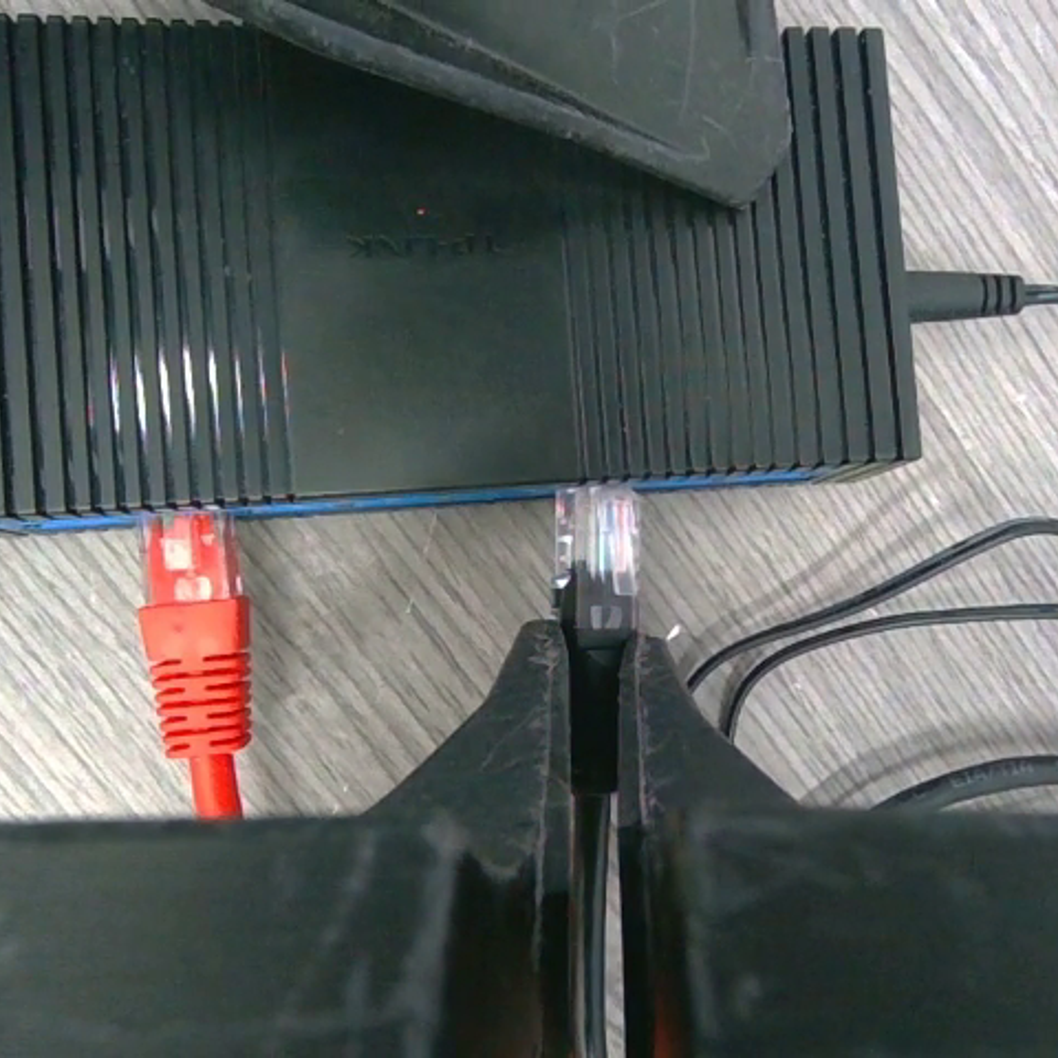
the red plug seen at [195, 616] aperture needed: 1.4 cm.
